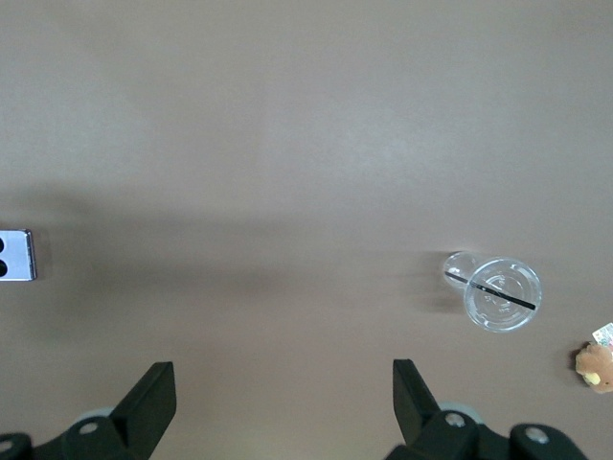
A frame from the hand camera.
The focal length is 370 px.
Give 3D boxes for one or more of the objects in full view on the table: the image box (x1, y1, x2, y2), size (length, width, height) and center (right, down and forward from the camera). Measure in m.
- clear glass: [443, 252, 542, 333]; [0.095, 0.091, 0.173]; [0.253, 0.077, 0.520] m

